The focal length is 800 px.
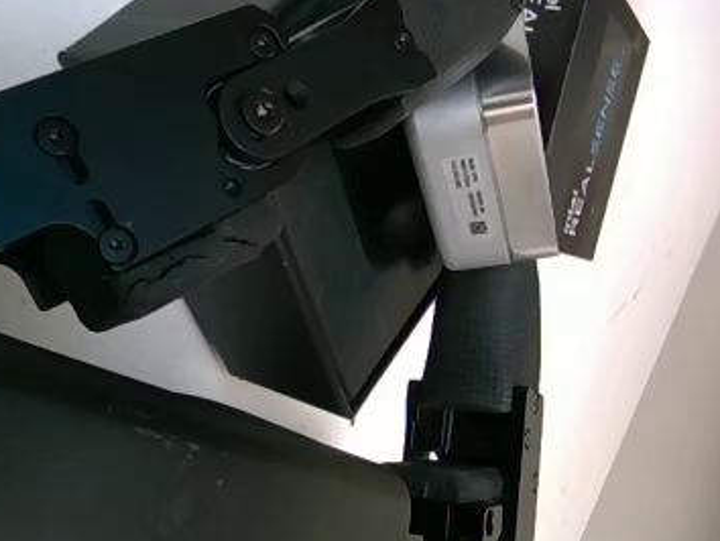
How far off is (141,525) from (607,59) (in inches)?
9.97

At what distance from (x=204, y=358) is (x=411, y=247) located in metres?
0.056

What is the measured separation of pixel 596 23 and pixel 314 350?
15.7cm

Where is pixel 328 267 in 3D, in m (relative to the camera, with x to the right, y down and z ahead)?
(-0.006, -0.001, 0.158)

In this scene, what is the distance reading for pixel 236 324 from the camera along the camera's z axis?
0.176 m

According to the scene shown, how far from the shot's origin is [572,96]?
0.846 feet

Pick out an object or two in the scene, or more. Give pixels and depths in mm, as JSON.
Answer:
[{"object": "box", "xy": [289, 271], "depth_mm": 150}]

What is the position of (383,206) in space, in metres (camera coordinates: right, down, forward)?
(0.005, -0.013, 0.169)

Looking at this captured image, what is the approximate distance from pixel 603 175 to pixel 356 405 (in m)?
0.176

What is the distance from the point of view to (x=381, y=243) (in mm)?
172

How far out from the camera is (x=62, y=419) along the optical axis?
0.196 ft

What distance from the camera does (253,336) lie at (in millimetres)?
175

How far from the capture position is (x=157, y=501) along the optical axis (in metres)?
0.067

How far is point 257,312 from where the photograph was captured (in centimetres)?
16.7

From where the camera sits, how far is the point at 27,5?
127 mm
